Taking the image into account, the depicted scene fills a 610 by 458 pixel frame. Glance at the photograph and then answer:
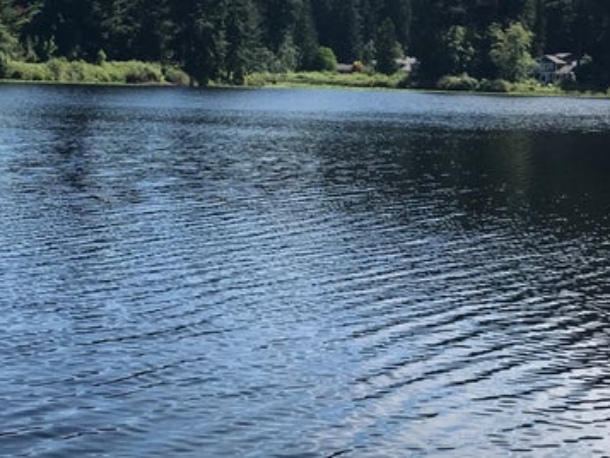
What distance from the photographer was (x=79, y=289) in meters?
38.4

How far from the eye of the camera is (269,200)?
6204 centimetres

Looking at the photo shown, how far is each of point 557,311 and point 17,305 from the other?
15.5m

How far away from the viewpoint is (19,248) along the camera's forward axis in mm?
45115

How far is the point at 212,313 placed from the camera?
3552 cm

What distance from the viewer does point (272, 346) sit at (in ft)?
105

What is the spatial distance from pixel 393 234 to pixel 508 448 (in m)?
27.8

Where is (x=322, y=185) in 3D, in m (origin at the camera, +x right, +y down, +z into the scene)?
(0.94, -2.39, 69.85)

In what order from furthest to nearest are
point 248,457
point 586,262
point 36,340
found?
point 586,262, point 36,340, point 248,457

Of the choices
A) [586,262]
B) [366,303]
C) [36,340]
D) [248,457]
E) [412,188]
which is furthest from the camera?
[412,188]

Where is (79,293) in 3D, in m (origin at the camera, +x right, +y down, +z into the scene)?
(-6.64, 1.89, 37.85)

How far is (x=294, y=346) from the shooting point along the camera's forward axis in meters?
32.2

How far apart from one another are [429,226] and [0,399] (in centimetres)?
3109

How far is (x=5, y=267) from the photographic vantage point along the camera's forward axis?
136 ft

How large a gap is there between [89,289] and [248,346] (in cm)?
830

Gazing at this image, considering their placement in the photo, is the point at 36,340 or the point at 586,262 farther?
the point at 586,262

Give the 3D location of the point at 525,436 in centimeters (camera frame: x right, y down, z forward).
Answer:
(437, 412, 2503)

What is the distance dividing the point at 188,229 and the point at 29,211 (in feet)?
26.1

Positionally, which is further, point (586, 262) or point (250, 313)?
point (586, 262)

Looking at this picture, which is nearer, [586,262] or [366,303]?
[366,303]

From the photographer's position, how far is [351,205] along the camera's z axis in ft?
200

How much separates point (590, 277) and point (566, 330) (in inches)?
357

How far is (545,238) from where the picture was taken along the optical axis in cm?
5229
